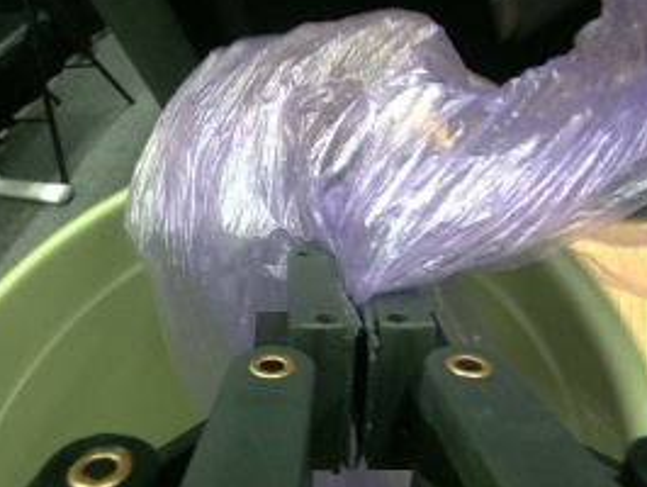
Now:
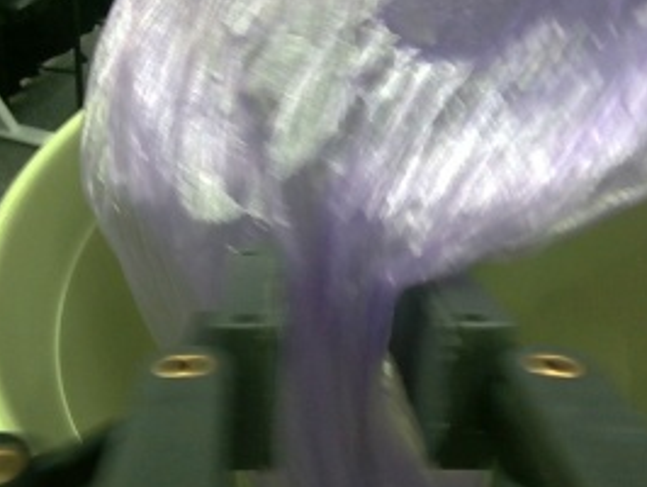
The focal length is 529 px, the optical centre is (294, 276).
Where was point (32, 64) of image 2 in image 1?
[6, 118]
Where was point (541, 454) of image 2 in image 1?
on the gripper
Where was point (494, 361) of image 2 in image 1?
on the gripper
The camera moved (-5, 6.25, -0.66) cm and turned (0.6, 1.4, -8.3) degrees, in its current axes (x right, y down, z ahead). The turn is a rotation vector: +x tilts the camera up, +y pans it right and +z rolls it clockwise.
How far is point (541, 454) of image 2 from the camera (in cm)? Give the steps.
Same point in image 1: it moves with the camera, so can't triangulate
Depth by eye ~ 5.8 cm
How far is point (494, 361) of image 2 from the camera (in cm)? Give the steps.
Same point in image 1: it moves with the camera, so can't triangulate
Depth by eye ~ 7.4 cm
